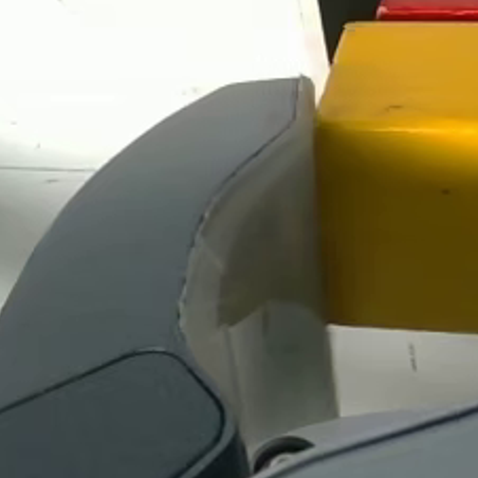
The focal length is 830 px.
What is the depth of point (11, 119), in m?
0.264
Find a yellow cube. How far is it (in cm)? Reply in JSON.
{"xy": [451, 121], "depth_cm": 11.4}
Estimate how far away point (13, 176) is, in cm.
28.0
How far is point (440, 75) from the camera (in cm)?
12.7
